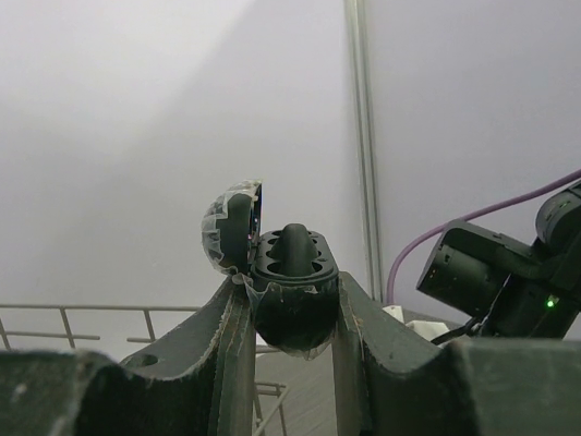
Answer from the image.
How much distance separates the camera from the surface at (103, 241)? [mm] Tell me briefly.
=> Along the camera's viewing axis, the surface at (103, 241) is 653 mm out.
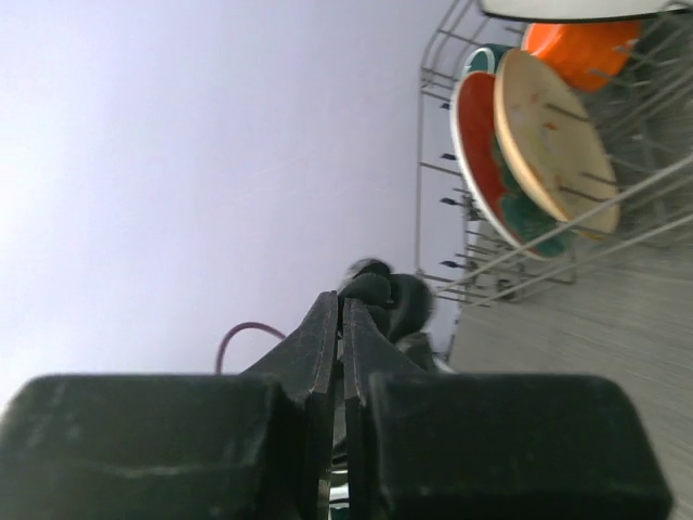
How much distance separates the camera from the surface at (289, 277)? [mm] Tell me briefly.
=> Along the camera's viewing axis, the surface at (289, 277) is 740 mm out.
